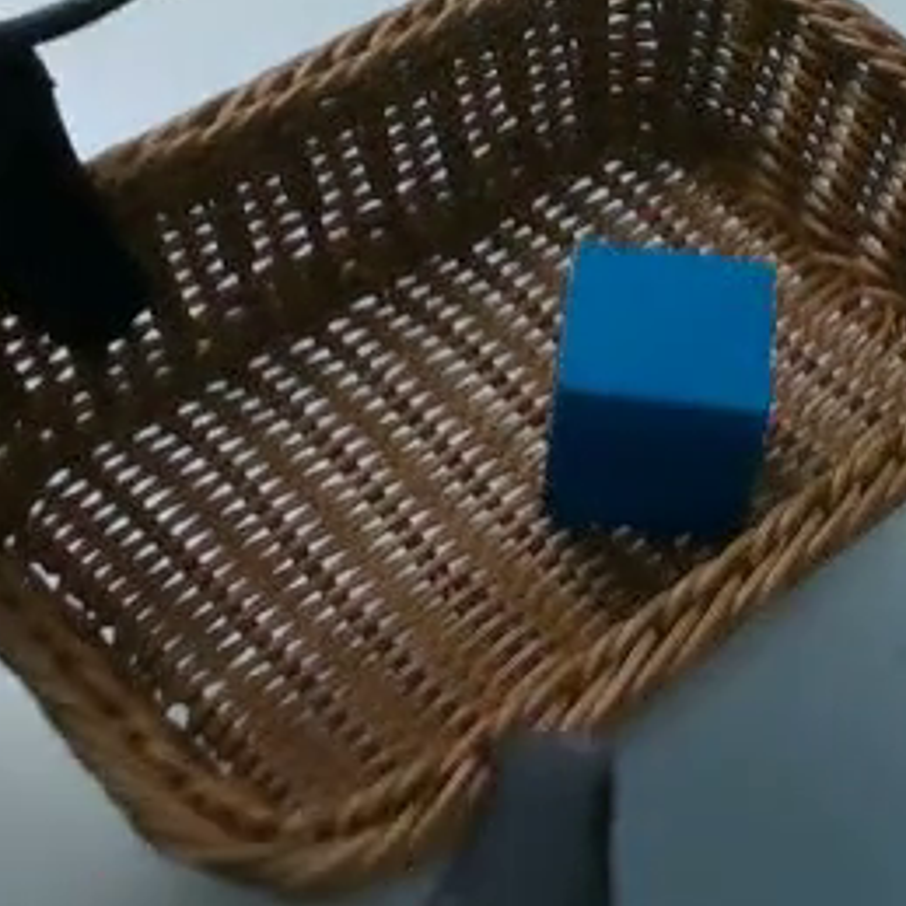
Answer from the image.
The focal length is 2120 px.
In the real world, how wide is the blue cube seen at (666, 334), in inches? 2.1 in wide.
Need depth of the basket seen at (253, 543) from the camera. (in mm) It's 563 mm away.
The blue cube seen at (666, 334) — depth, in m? 0.535 m, roughly.
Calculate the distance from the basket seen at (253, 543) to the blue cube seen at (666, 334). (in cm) approx 12.4 cm
